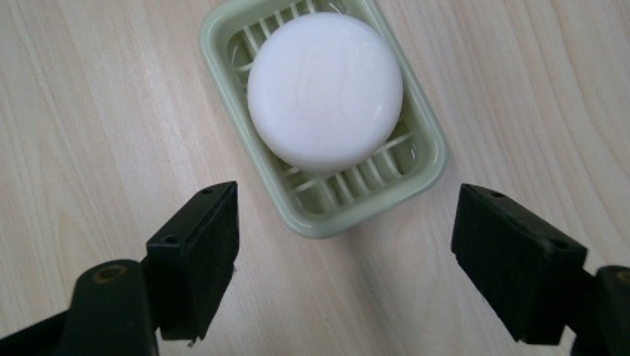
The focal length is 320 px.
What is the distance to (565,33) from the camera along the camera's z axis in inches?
7.03

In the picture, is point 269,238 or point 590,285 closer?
point 590,285

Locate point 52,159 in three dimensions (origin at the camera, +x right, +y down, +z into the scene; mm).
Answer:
(-150, -10, 184)

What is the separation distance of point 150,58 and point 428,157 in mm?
162

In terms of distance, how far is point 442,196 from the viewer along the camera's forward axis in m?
0.18

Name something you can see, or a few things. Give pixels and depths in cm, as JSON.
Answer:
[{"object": "pale green slatted soap dish", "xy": [427, 159], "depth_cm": 15.0}, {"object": "round white soap bar", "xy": [326, 91], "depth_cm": 12.7}]

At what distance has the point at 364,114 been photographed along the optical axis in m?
0.13

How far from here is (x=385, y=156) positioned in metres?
0.16

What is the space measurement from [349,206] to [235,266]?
76mm

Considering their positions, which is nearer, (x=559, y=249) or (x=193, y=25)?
(x=559, y=249)

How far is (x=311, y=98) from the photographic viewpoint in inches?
5.00

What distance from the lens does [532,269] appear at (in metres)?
0.07

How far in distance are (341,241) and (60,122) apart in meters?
0.17

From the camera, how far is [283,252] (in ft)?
0.59

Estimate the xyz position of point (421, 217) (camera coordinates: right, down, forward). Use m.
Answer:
(0.059, 0.022, 0.178)

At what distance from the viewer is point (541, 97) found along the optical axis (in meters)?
0.18

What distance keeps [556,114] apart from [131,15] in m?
0.25

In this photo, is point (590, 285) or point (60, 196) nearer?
point (590, 285)
